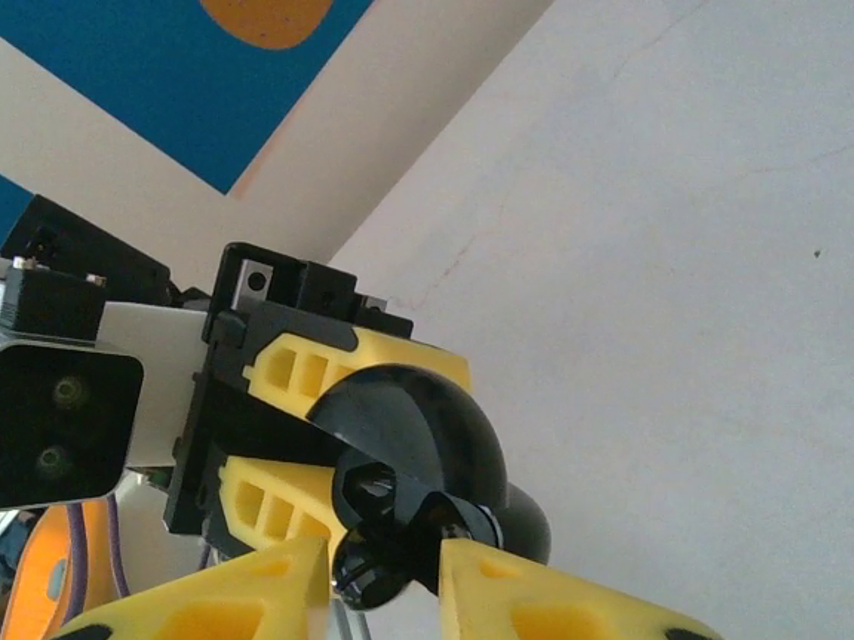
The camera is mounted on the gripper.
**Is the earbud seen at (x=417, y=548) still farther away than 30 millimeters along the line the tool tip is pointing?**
no

